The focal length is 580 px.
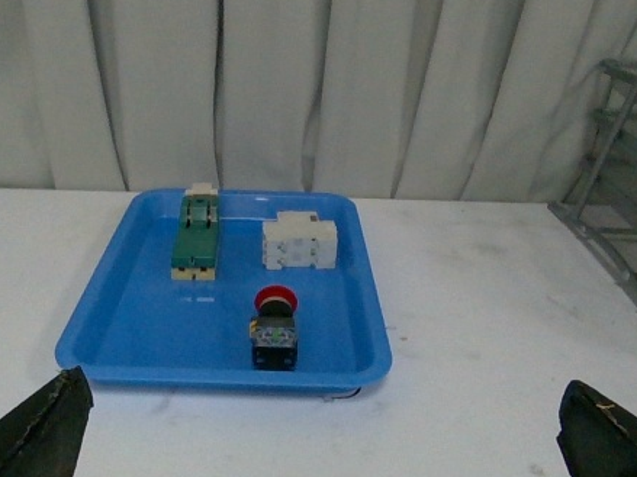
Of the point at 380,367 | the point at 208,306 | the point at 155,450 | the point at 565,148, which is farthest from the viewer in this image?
the point at 565,148

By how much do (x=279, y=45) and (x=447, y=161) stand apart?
0.25 m

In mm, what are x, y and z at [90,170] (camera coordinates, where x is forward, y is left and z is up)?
(718, 291, 87)

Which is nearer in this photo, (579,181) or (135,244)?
(135,244)

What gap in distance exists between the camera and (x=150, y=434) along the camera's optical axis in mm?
407

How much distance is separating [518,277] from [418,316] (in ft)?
0.45

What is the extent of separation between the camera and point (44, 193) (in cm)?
72.5

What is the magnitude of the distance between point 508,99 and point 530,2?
4.13 inches

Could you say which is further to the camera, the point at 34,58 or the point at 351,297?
the point at 34,58

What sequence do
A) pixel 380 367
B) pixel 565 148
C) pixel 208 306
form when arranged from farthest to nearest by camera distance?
pixel 565 148 > pixel 208 306 > pixel 380 367

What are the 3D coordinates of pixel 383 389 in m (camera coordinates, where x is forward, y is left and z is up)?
(0.469, -0.052, -0.121)

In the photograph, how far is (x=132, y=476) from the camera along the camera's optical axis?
37.4 centimetres

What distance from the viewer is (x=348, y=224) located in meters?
0.64

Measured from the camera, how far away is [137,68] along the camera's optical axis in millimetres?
652

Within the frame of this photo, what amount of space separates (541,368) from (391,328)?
0.13m

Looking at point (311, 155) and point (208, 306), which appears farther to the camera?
point (311, 155)

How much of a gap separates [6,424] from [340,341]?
0.44 m

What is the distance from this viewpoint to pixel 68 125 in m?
0.68

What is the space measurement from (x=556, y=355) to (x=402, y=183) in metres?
0.31

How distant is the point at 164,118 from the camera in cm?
68.9

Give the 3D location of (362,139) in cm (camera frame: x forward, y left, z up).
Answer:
(71.9, -5.2, 12.0)

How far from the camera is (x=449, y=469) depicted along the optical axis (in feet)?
1.33

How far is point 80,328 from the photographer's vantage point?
451 mm
